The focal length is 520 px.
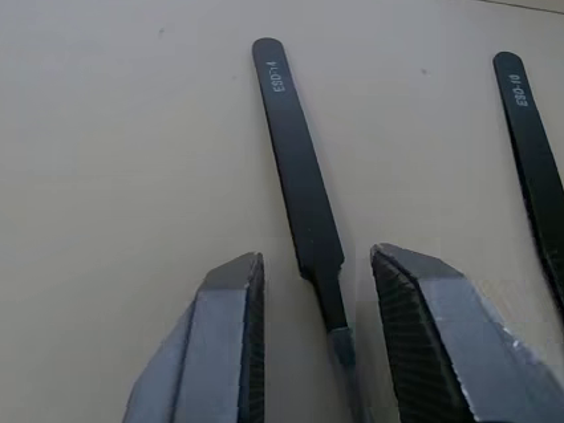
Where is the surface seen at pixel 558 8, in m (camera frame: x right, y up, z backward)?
(0.089, 0.065, -0.168)

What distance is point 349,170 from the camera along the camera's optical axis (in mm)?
125

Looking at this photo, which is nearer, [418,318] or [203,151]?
[418,318]

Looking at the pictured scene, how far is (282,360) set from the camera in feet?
0.321

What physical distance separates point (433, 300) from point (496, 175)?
0.069 m

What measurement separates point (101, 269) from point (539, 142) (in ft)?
0.364

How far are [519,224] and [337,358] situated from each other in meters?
0.057

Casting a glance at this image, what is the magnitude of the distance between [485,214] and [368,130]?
3.5cm

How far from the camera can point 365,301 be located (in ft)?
0.348

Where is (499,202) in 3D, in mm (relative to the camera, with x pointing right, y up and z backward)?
(52, 2, -125)

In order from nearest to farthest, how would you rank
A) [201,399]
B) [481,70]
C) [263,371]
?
[201,399]
[263,371]
[481,70]

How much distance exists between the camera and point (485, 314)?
0.070m

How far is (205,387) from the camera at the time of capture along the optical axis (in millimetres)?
64

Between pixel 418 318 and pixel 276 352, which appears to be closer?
pixel 418 318

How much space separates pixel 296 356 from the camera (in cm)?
9.8

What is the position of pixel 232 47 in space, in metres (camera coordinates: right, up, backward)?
(-0.014, 0.046, -0.145)

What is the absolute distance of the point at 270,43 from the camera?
144mm

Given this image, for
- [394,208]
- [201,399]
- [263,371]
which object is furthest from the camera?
[394,208]

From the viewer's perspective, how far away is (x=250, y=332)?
72 millimetres

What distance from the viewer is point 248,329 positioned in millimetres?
72

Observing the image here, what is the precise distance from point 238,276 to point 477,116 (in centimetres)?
8.7

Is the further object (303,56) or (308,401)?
(303,56)
